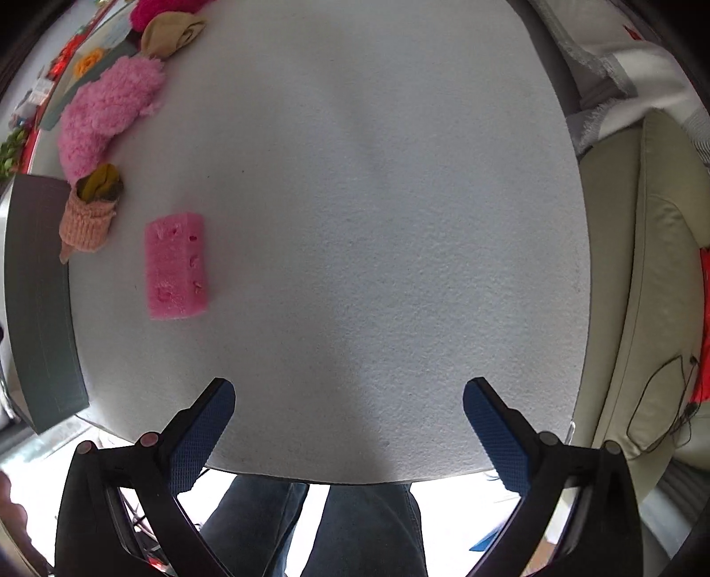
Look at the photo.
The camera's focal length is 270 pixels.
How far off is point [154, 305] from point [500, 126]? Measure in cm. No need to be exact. 27 cm
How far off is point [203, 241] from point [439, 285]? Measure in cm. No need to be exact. 16 cm
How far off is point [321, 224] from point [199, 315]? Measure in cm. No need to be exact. 11 cm
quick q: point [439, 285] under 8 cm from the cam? nope
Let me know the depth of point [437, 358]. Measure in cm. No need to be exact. 17 cm
